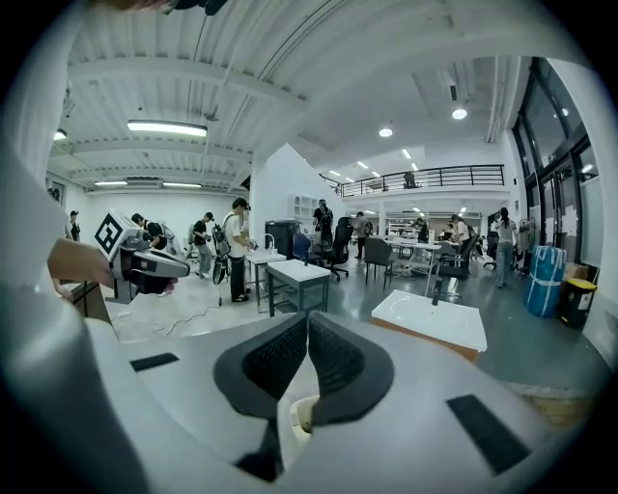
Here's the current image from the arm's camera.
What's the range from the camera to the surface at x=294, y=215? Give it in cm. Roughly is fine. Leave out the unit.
407
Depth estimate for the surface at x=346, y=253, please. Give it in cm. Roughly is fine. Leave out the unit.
258
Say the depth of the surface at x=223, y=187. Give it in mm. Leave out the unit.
4621
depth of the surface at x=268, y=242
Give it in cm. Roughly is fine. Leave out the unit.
275
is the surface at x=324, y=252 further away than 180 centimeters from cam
Yes.
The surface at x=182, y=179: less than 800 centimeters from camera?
Yes.
